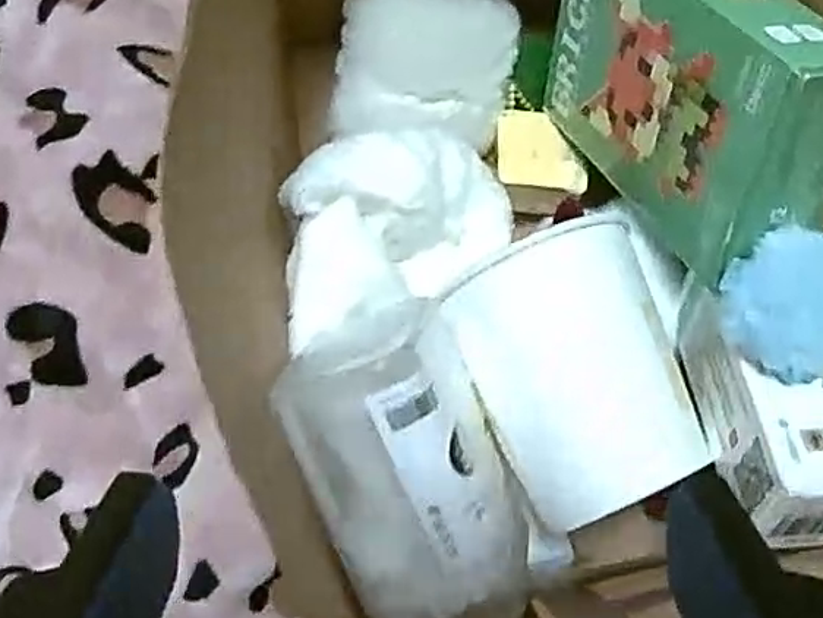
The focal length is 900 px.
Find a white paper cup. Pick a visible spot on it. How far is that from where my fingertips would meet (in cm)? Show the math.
Where the fingertips would meet: pixel (416, 477), depth: about 13.1 cm
White paper cup: pixel (568, 353), depth: about 23.6 cm
Forward = object depth - fingertip depth = 23.6 - 13.1 = 10.5 cm
Right of the fingertips: about 4.0 cm
Down from the fingertips: about -0.5 cm
Total distance = sqrt(forward^2 + right^2 + down^2) = sqrt(10.5^2 + 4.0^2 + (-0.5)^2) = 11.2 cm
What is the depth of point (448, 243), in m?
0.287
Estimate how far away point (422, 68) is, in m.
0.307
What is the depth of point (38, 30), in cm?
35.2
